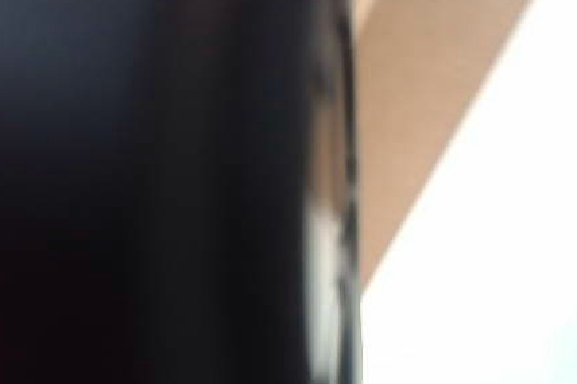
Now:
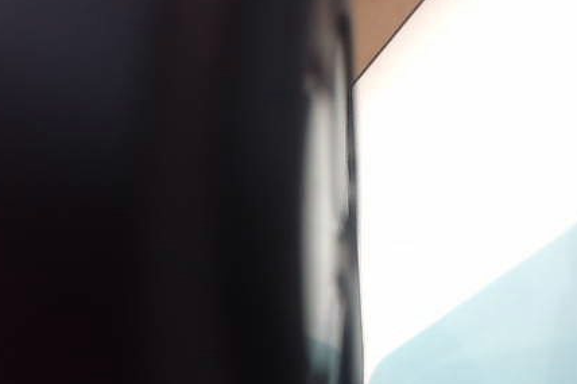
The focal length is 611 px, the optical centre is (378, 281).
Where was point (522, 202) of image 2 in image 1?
out of view
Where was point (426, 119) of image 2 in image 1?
[493, 217]
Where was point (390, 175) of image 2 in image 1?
[468, 275]
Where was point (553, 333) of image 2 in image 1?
out of view
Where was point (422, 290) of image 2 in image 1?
out of view
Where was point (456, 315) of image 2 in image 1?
out of view
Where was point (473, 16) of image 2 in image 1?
[519, 117]
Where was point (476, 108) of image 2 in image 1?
[539, 201]
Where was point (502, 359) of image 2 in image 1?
out of view
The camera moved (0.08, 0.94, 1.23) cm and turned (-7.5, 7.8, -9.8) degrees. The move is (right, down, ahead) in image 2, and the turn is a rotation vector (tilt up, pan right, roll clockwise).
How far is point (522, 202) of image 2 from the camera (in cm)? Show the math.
Match in image 1: out of view, so can't triangulate
Estimated depth ≈ 18.2 cm
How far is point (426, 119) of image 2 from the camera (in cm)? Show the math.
Match in image 1: (493, 217)
Lens distortion: small
With the camera's turn undone = (493, 217) rotated by (7.5, -7.8, 9.8) degrees = (426, 150)
Parallax in y = 150 − 119 = 31 px
Pixels from centre = 150 − 281 = -131 px
Depth = (focal length × move down − pixels from centre × move ahead) ÷ parallax = (611 × 0.94 − (-131) × 1.23) ÷ 31 = (574.34 − (-161.13)) ÷ 31 = 735.47 ÷ 31 = 23.7 cm
